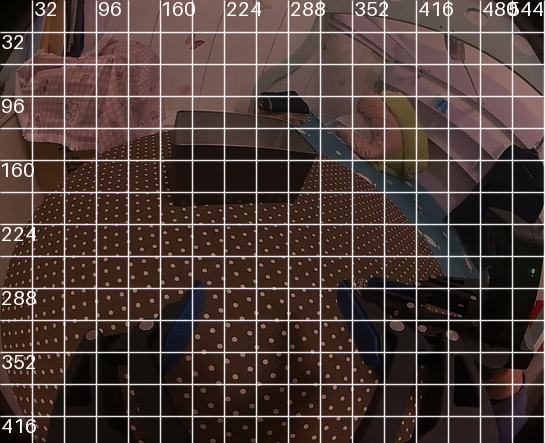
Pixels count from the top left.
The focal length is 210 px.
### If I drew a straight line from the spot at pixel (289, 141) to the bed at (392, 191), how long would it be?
~111.2 centimetres.

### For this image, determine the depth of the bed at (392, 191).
~111.8 centimetres.

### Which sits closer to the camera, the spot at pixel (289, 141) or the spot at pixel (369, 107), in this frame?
The spot at pixel (289, 141).

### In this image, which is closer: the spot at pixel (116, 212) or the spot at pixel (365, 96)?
The spot at pixel (116, 212).

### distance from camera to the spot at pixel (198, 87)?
~112.3 centimetres.

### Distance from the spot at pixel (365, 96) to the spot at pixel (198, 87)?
~120.7 centimetres.

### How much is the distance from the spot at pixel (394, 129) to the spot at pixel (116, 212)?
~149.8 centimetres.

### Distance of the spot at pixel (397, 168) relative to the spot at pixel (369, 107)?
~48.7 centimetres.

